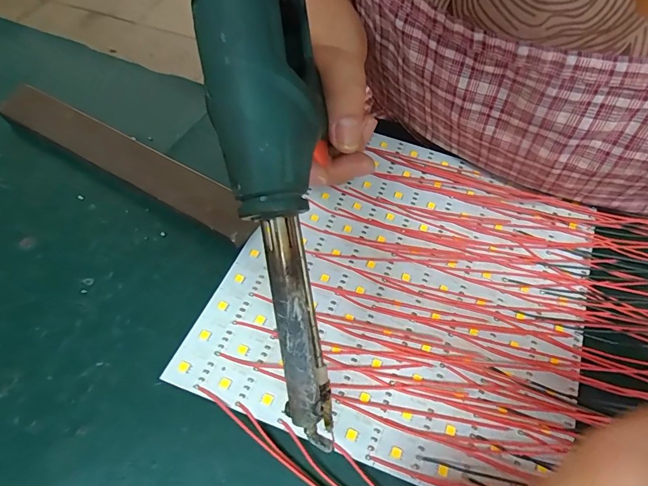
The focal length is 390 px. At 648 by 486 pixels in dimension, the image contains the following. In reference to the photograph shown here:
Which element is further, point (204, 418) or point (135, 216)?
point (135, 216)

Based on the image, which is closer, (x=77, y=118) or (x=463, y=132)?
(x=463, y=132)

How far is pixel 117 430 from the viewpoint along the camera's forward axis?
20.7 cm

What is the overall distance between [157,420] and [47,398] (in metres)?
0.06

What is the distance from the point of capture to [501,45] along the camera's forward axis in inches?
7.11

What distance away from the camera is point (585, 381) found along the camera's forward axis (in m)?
0.21

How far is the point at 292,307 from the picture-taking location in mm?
152

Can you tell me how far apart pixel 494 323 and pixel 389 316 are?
63 mm

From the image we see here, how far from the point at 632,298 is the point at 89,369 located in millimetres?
317

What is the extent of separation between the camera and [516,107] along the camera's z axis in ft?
0.67

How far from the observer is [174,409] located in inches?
8.29

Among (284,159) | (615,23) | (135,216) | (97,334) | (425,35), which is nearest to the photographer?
(284,159)

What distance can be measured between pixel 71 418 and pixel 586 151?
300mm

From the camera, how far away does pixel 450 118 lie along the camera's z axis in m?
0.24

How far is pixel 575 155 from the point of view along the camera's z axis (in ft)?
0.67

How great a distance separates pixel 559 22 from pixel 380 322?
0.18m

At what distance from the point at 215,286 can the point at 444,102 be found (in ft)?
0.57

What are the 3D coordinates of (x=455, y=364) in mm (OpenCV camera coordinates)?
(75, 69, 215)

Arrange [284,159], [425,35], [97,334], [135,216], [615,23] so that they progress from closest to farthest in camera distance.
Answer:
[284,159] → [615,23] → [425,35] → [97,334] → [135,216]

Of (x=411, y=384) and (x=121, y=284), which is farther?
(x=121, y=284)

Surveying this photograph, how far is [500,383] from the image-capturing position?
0.21 m

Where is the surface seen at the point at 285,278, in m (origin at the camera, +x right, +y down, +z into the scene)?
(-0.014, 0.014, 0.152)

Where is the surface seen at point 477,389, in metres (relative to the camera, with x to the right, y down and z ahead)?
(0.085, 0.081, 0.207)
